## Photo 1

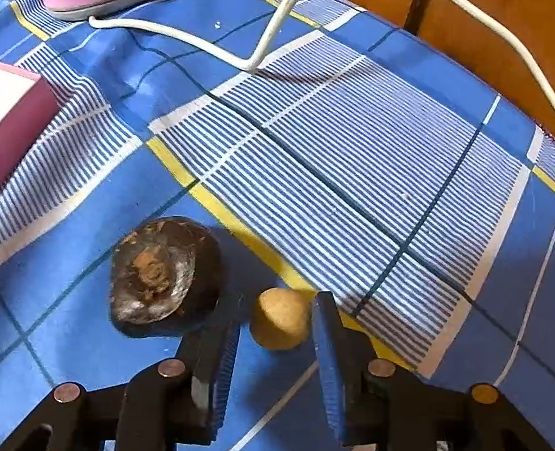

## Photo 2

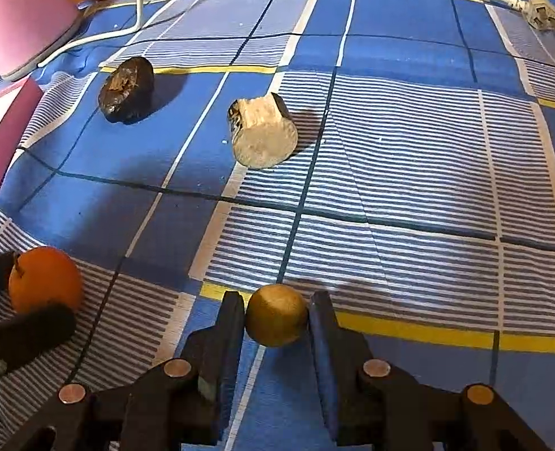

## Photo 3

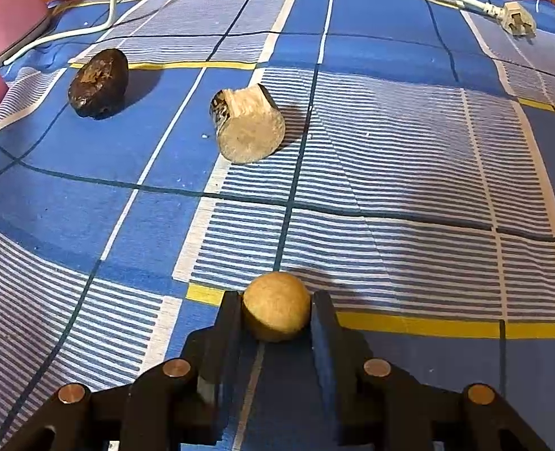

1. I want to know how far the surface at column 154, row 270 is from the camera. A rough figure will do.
14 centimetres
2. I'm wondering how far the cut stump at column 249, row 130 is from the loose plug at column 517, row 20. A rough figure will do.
28 centimetres
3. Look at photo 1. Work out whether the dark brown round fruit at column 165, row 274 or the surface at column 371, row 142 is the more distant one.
the surface at column 371, row 142
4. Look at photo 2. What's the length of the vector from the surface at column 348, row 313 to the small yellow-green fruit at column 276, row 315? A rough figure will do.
3 centimetres
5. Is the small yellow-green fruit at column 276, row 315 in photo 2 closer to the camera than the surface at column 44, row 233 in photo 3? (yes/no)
yes
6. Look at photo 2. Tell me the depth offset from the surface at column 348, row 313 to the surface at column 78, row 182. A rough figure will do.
6 centimetres
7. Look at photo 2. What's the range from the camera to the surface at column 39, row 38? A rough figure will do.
30 centimetres
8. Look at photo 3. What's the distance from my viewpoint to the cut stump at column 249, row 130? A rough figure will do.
15 centimetres
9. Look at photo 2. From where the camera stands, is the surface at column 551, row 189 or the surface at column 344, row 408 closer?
the surface at column 344, row 408
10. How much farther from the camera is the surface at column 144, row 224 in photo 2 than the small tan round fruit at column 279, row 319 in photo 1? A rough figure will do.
5 centimetres
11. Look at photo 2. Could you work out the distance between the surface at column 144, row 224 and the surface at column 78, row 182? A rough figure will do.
7 centimetres
